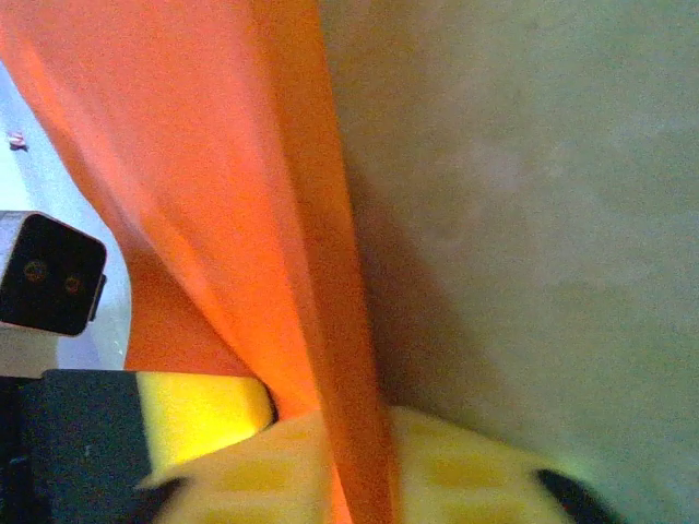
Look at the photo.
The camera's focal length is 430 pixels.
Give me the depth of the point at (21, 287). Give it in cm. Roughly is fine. 16 cm
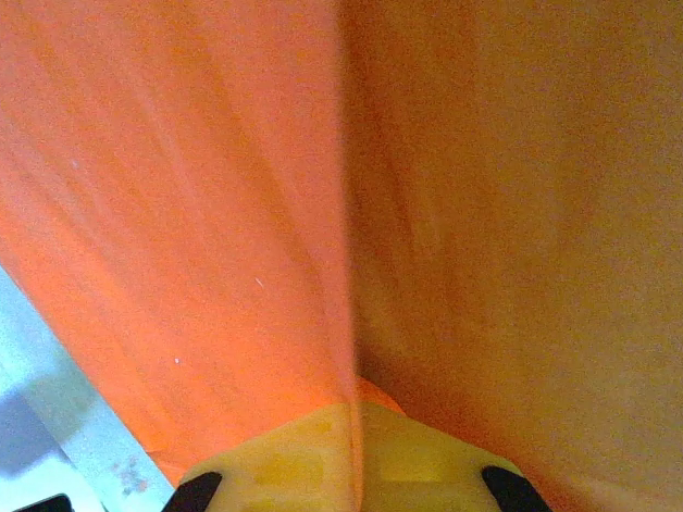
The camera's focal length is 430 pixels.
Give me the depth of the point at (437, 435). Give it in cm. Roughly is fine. 7 cm
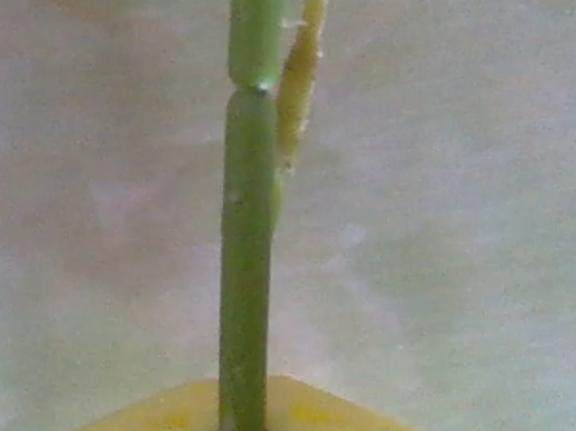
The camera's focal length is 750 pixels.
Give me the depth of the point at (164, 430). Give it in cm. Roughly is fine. 8 cm
